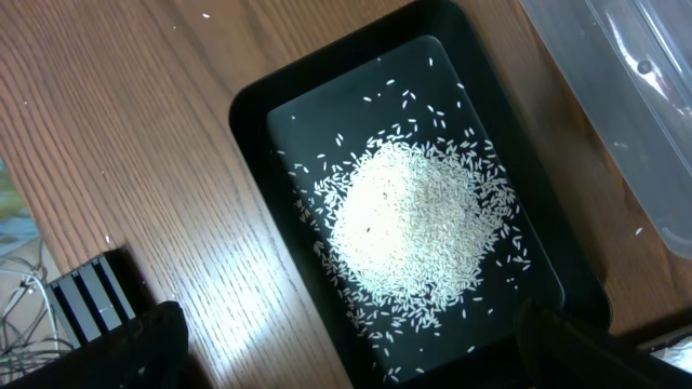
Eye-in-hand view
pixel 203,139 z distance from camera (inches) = 12
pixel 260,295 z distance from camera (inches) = 12
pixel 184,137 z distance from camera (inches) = 12
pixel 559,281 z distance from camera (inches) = 11
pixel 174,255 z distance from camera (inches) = 12
